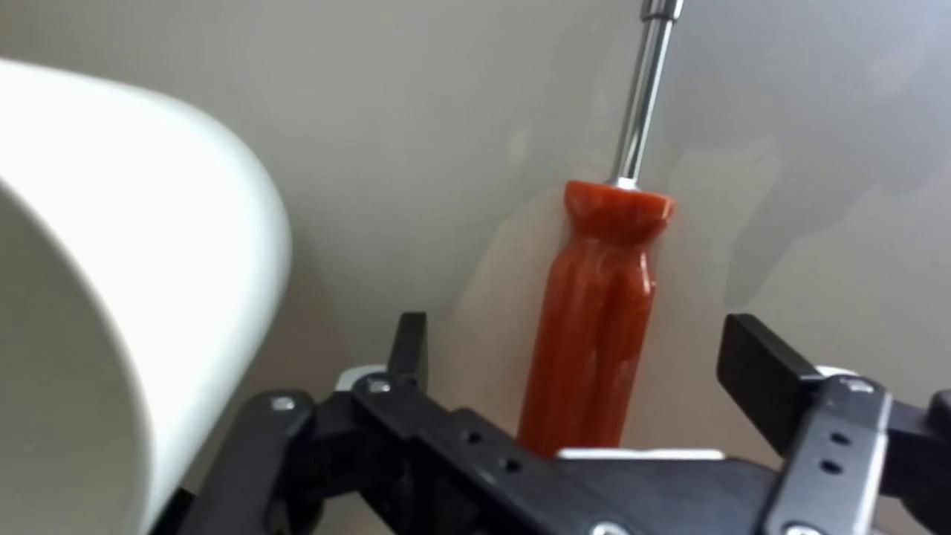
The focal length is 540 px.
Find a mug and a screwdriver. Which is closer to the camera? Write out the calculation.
Mug: pixel (171, 216), depth ≈ 8.1 cm
Screwdriver: pixel (595, 319), depth ≈ 14.0 cm
Depths: 8.1 < 14.0
Closer: mug
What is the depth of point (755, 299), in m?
0.18
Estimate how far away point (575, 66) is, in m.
0.15
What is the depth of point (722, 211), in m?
0.17
